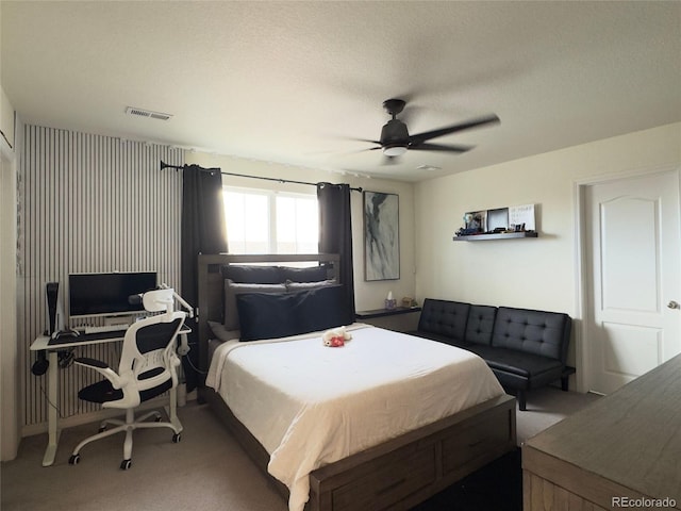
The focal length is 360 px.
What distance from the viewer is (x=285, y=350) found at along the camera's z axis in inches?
107

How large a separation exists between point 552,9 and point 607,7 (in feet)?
0.78

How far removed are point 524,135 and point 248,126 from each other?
95.7 inches

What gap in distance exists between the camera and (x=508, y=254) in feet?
13.8

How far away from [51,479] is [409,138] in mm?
3152

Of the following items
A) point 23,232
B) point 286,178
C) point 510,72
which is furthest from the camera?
point 286,178

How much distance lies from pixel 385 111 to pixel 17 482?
3.42 metres

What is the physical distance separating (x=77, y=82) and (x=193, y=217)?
148cm

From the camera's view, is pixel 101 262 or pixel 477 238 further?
pixel 477 238

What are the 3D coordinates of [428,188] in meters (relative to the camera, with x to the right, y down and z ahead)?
(1.25, -0.94, 5.11)

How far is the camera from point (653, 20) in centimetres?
167

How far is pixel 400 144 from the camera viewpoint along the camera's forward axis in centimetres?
238

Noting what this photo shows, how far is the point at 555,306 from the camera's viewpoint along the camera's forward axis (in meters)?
3.77

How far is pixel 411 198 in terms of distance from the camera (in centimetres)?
530

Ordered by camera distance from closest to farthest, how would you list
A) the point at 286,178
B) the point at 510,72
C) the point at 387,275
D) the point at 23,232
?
the point at 510,72, the point at 23,232, the point at 286,178, the point at 387,275

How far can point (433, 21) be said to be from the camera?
1.67 m

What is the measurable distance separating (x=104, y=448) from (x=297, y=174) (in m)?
3.15

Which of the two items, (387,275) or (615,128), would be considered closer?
(615,128)

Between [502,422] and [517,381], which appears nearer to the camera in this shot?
[502,422]

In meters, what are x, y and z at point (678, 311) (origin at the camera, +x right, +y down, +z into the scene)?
(2.89, 0.48, 3.07)

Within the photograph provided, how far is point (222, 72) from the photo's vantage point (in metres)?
2.11

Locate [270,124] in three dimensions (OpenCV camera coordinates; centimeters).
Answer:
(-56, -106, 291)

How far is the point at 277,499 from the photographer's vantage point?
208cm
